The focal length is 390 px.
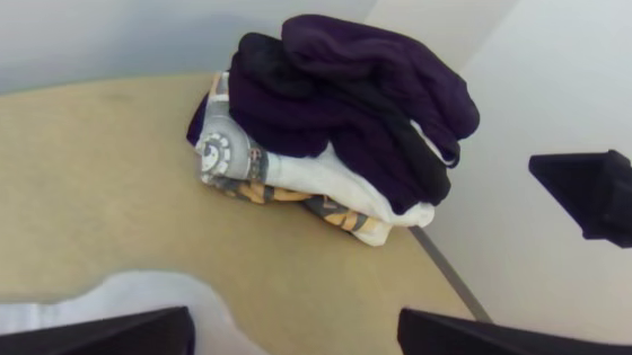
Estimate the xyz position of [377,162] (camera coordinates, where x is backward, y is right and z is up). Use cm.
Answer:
(-43.3, 6.9, 1.7)

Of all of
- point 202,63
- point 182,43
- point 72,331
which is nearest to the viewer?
point 72,331

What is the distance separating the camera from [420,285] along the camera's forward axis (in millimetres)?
500

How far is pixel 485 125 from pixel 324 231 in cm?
136.5

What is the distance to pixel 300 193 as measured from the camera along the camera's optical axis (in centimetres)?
43.4

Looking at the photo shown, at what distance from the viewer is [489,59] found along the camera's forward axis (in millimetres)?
1504

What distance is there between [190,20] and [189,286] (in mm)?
423

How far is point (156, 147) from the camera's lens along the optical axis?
427 millimetres

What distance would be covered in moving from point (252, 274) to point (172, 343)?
295 mm

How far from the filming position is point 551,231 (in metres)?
1.425

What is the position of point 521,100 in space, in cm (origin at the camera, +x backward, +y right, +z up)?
(-145.1, 86.0, 33.8)

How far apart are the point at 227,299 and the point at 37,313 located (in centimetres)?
17.5

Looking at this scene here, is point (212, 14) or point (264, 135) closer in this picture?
point (264, 135)

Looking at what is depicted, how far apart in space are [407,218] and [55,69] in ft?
1.642

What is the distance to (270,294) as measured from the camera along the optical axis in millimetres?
373

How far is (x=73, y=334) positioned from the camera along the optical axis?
0.194 ft

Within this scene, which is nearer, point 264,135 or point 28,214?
point 28,214

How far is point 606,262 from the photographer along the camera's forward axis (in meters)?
1.239

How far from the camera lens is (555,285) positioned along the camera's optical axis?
141.9cm

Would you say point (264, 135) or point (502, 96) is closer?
point (264, 135)

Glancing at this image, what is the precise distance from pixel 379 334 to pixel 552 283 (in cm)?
143.5

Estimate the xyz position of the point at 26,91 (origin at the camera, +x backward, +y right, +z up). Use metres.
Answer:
(-0.377, -0.353, 0.118)

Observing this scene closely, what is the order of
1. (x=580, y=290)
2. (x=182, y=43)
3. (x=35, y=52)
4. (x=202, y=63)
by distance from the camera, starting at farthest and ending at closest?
(x=580, y=290), (x=202, y=63), (x=182, y=43), (x=35, y=52)
